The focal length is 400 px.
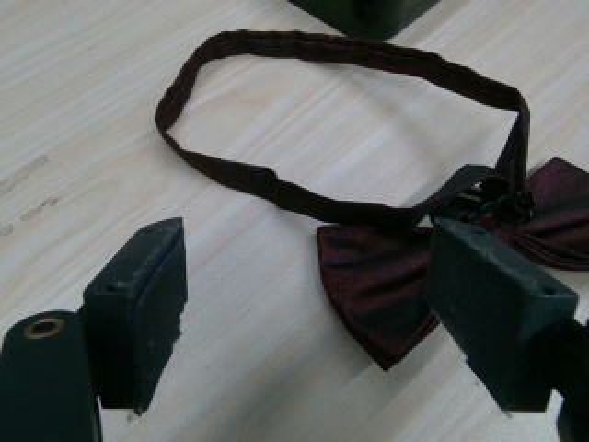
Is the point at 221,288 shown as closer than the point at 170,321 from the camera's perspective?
No

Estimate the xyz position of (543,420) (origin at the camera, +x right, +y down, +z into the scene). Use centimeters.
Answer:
(7.5, 6.0, 12.4)

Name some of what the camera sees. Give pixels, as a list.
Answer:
- dark bow tie (527,240)

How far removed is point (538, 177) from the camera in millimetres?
169

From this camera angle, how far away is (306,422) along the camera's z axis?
0.136m

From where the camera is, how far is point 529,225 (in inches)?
5.90

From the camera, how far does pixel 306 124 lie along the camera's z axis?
7.65 inches

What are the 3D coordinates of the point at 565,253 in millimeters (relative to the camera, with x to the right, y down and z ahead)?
(97, 12, 148)

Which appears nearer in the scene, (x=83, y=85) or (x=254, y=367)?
(x=254, y=367)

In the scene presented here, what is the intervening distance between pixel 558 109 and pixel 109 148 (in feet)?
0.708

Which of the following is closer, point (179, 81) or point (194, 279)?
point (194, 279)

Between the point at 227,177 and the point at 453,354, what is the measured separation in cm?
11.4

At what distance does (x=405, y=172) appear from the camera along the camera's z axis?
0.181 metres

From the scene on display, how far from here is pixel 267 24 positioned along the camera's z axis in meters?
0.227

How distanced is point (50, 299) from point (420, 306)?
14.3 centimetres

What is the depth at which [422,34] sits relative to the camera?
0.724 feet

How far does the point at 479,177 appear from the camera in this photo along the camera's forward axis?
0.139 metres

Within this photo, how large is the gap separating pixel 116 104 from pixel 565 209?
0.208 metres
